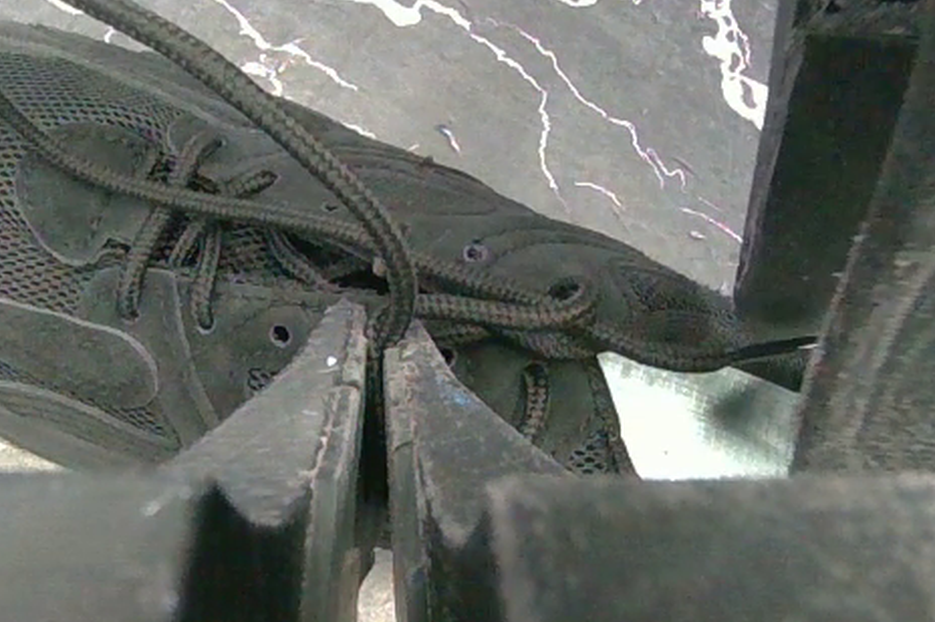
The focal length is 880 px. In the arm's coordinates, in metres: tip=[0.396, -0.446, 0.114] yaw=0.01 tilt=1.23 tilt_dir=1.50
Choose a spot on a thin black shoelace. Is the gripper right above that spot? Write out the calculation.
Thin black shoelace: at (488, 304)
Going straight down, the gripper lands at: (300, 402)
Offset right in the image ≈ 0.017 m
Offset up in the image ≈ 0.003 m
Image right, in the arm's axes = (cos(yaw), sin(yaw)) = (cos(0.01), sin(0.01)) = (1.000, 0.010)
Image up, in the arm's axes = (-sin(yaw), cos(yaw)) = (-0.010, 1.000)
Move = offset right × image right + offset up × image up = 0.017 × (1.000, 0.010) + 0.003 × (-0.010, 1.000) = (0.017, 0.003) m
Target = tip + move = (0.396, -0.446) + (0.017, 0.003) = (0.413, -0.443) m
Length of the move = √(0.017² + 0.003²) = 0.017 m
Lined up (within 0.02 m)? 0.017 < 0.02, so yes
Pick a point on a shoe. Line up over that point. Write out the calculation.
Shoe: at (85, 222)
Going straight down, the gripper lands at: (300, 402)
Offset right in the image ≈ -0.052 m
Offset up in the image ≈ 0.023 m
Image right, in the arm's axes = (cos(yaw), sin(yaw)) = (cos(0.01), sin(0.01)) = (1.000, 0.010)
Image up, in the arm's axes = (-sin(yaw), cos(yaw)) = (-0.010, 1.000)
Move = offset right × image right + offset up × image up = -0.052 × (1.000, 0.010) + 0.023 × (-0.010, 1.000) = (-0.052, 0.022) m
Target = tip + move = (0.396, -0.446) + (-0.052, 0.022) = (0.344, -0.424) m
Length of the move = √((-0.052)² + 0.022²) = 0.056 m
Lined up already (within 0.02 m)? 0.056 ≥ 0.02, so no
